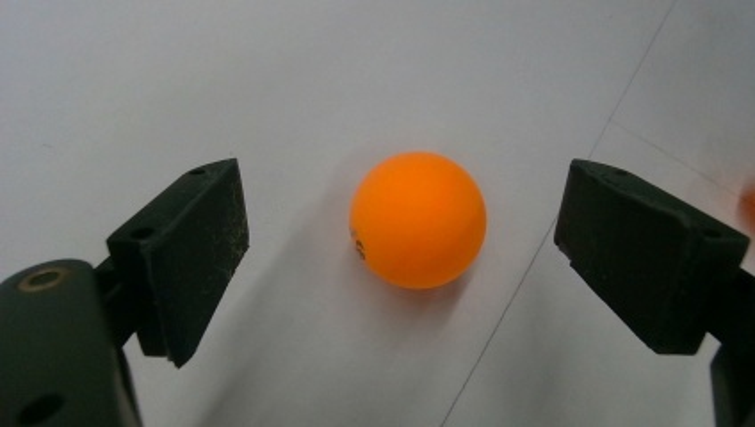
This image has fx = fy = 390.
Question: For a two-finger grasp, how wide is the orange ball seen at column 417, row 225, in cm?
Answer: 3.6 cm or so.

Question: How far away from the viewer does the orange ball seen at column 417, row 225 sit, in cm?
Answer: The orange ball seen at column 417, row 225 sits about 9.7 cm away.

